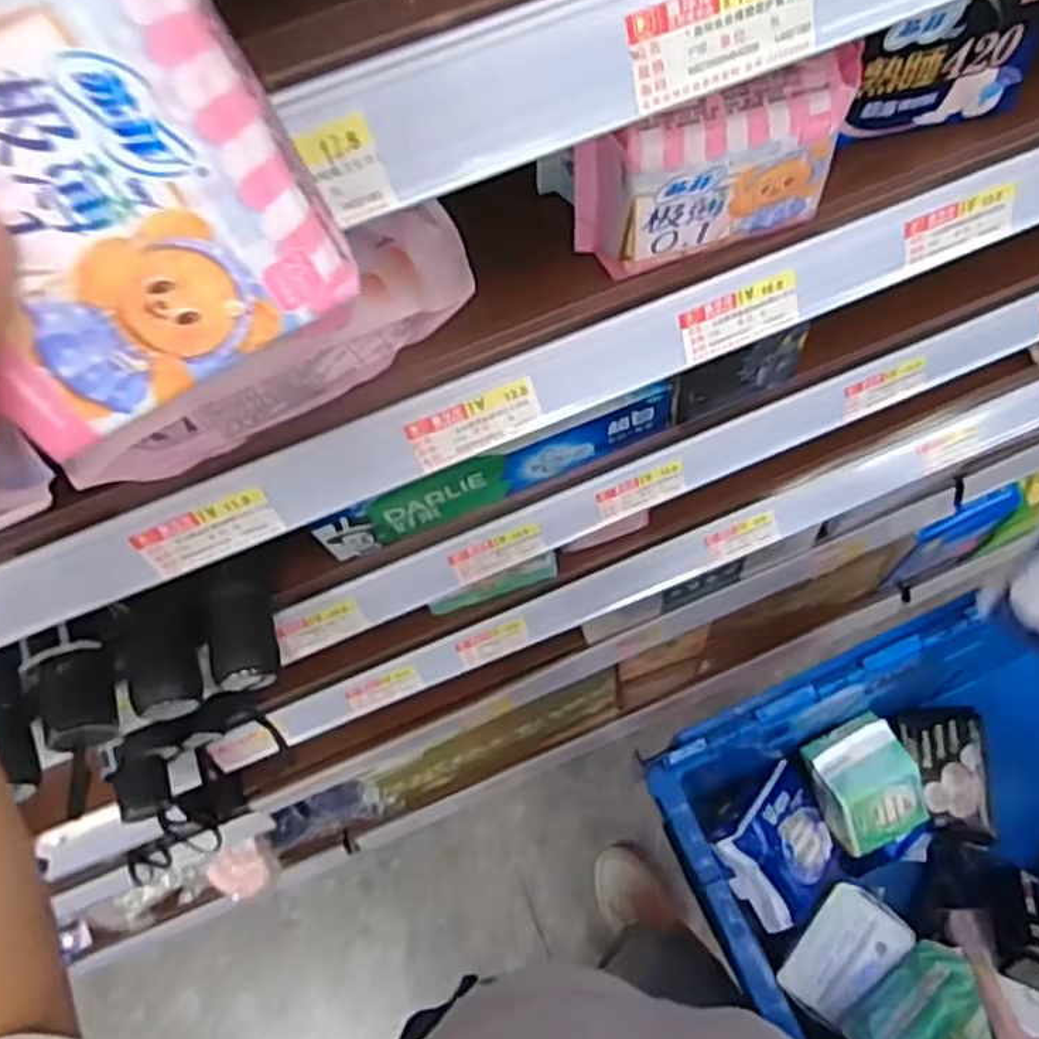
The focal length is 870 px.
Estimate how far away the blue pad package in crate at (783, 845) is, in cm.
80.0
